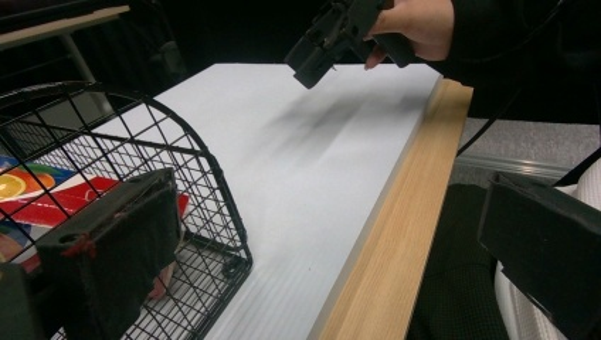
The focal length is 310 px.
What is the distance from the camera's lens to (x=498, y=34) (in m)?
0.316

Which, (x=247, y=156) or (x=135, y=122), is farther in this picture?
(x=135, y=122)

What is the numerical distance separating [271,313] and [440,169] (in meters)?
0.223

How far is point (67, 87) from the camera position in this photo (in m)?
0.116

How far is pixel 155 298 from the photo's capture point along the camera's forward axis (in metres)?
0.220

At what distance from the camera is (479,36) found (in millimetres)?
319

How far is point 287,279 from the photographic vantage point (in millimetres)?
221

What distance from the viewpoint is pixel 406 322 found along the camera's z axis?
0.202 m

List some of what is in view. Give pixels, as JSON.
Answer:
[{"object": "basket", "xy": [213, 176]}]

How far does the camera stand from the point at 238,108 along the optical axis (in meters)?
0.492

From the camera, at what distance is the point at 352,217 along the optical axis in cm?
26.1

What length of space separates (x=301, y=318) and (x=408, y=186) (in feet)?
0.567

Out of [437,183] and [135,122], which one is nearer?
[437,183]

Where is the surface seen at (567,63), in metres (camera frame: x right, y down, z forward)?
(0.283, -0.114, 0.323)

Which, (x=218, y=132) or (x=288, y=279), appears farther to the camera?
(x=218, y=132)

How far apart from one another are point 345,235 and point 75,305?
208mm

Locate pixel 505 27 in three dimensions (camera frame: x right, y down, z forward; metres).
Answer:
(0.209, -0.146, 0.311)

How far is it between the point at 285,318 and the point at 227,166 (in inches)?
7.95
